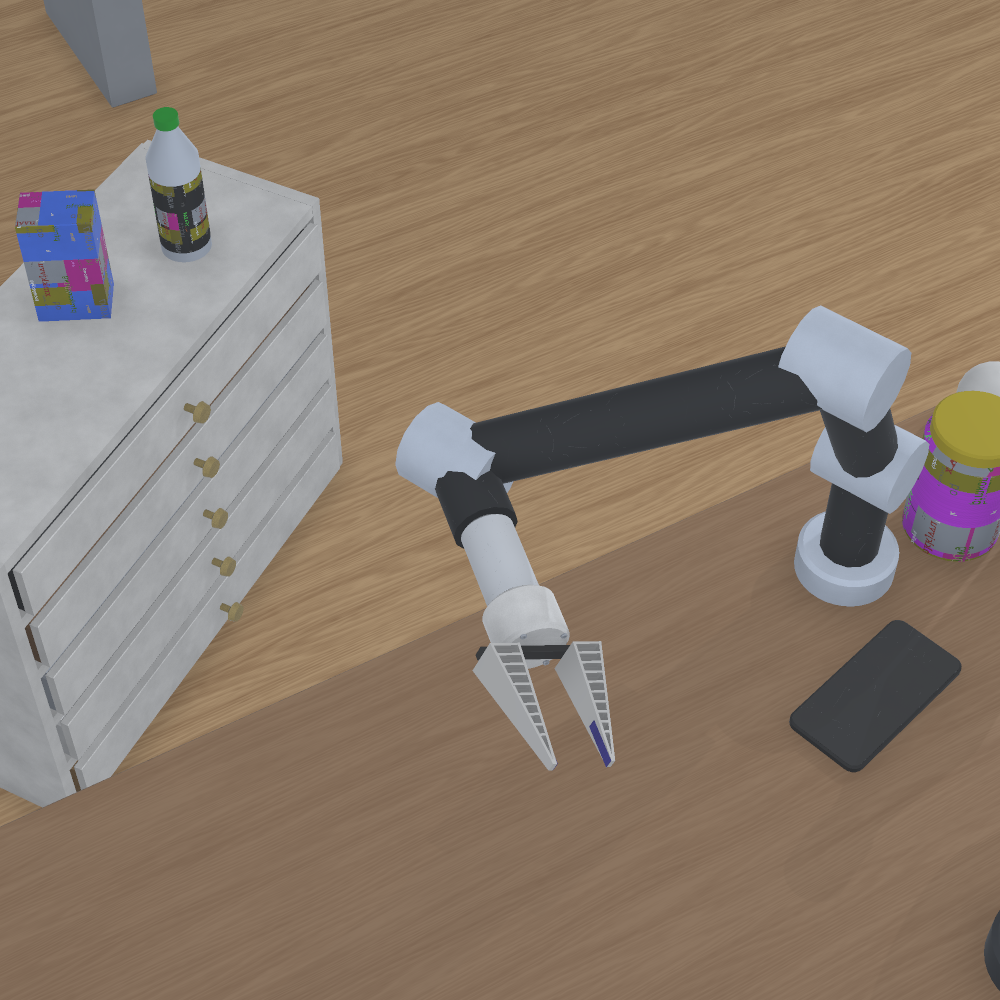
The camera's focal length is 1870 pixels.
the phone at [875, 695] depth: 5.1 feet
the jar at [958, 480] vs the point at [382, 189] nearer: the jar at [958, 480]
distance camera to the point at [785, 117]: 11.1 feet
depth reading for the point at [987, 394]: 5.2 feet
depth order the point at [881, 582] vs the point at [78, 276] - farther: the point at [78, 276]
